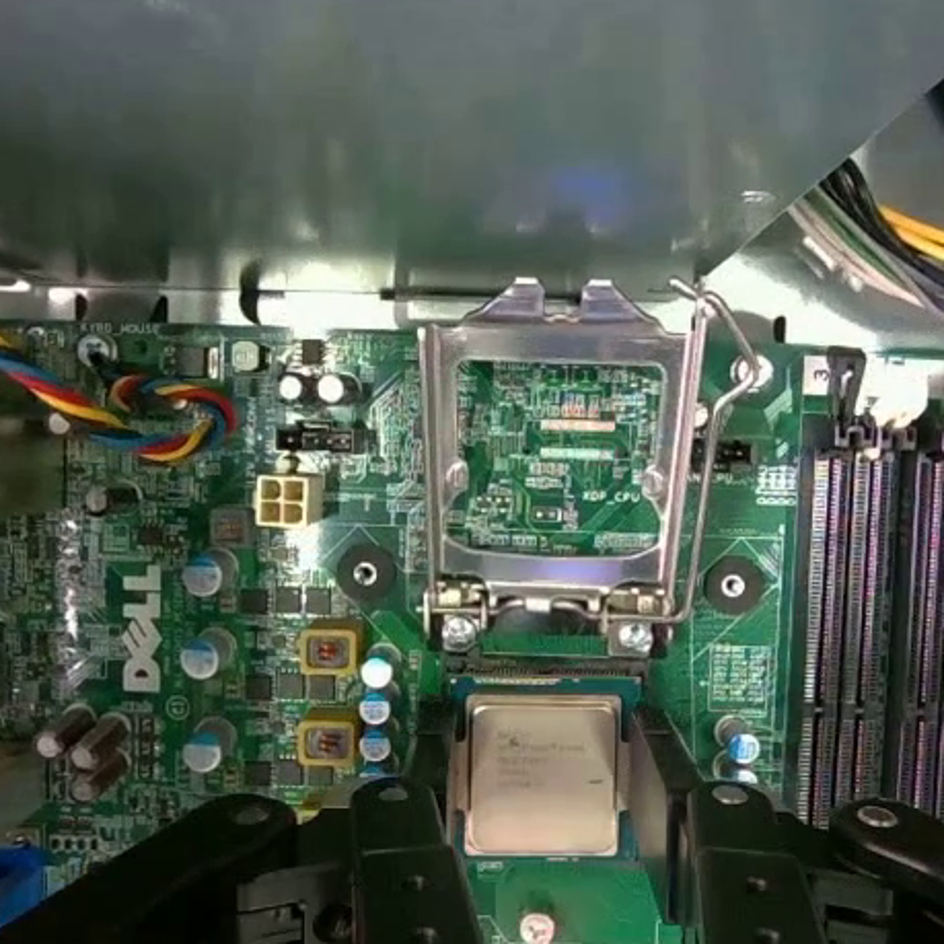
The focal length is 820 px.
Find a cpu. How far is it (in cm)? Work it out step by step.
Pixel: (541, 774)
Edge pixels: (543, 696), (543, 856)
Size in pixels = 856 - 696 = 160 px
Physical size ≈ 3.2 cm
Depth = focal length × physical size / size in pixels = 820 × 3.2 / 160 = 16.4 cm
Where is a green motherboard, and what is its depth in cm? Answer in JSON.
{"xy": [126, 648], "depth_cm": 16.7}
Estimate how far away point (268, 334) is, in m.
0.163
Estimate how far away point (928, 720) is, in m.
0.162
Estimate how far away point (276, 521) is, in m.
0.156
